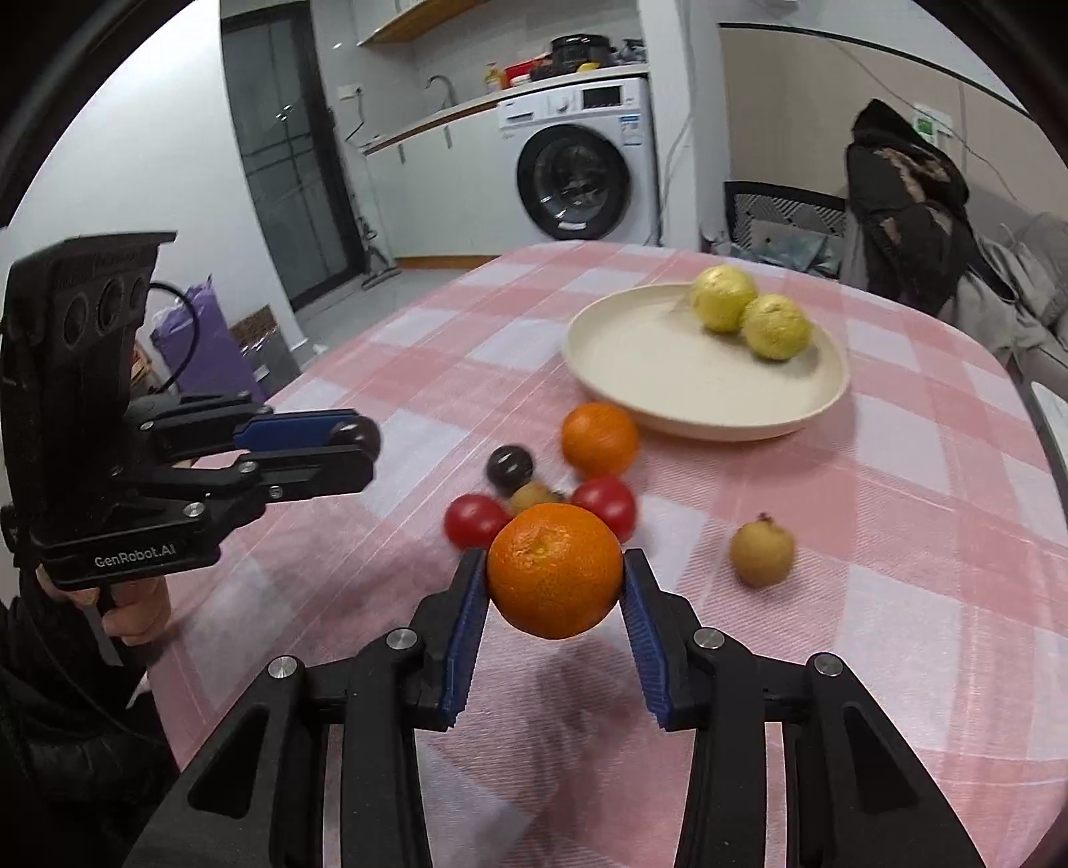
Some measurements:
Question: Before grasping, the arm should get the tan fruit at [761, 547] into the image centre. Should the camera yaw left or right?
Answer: right

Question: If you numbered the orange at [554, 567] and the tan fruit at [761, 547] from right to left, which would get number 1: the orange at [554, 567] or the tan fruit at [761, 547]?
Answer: the tan fruit

